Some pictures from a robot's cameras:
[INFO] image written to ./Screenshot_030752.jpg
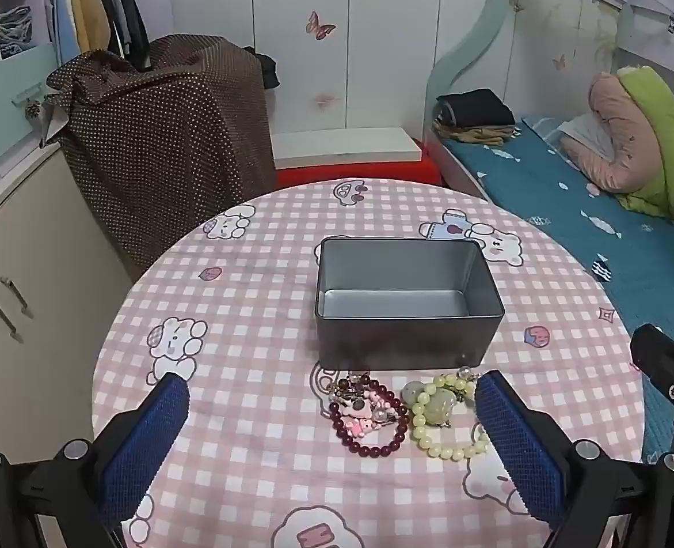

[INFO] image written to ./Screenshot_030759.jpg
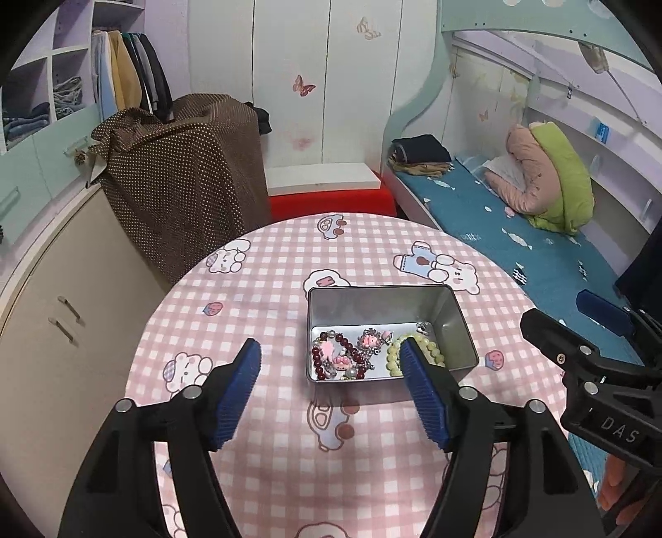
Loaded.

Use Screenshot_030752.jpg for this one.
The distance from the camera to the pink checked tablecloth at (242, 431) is 25cm.
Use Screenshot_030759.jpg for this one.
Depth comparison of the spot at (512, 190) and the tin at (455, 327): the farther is the spot at (512, 190).
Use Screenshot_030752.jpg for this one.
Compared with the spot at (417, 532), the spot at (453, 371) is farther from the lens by 10cm.
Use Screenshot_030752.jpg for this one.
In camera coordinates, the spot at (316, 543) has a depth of 19cm.
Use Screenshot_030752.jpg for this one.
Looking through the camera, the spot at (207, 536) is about 19cm away.
